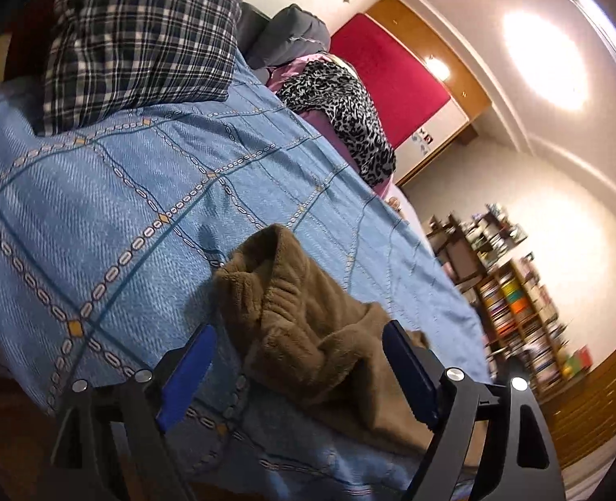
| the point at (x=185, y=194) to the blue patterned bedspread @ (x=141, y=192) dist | 6.8 cm. |
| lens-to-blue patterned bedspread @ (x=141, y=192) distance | 19.0 cm. |
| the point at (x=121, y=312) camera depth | 13.0 cm. |
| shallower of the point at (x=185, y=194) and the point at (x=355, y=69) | The point at (x=185, y=194). |
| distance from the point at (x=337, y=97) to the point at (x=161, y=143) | 108.2 cm. |
